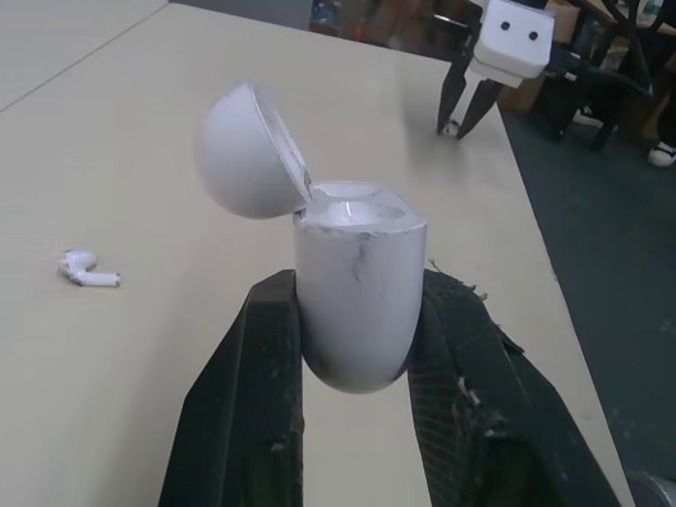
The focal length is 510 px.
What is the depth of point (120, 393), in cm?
20.1
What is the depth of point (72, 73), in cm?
41.1
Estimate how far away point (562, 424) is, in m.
0.062
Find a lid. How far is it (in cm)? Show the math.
Position in the image: (252, 170)
Edges: (218, 101), (275, 216)
Apparent size = √((275 - 218)² + (216 - 101)²) = 128 px
Physical size ≈ 1.9 cm
Depth = focal length × physical size / apparent size = 510 × 1.9 / 128 = 7.6 cm
